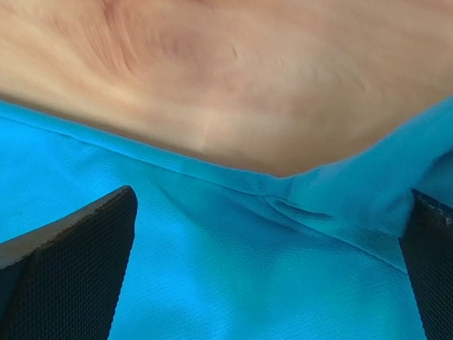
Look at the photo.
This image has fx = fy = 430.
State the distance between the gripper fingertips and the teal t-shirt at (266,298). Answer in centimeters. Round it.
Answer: about 5 centimeters
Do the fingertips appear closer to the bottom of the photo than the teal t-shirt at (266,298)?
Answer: no
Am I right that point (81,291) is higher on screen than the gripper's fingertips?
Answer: no
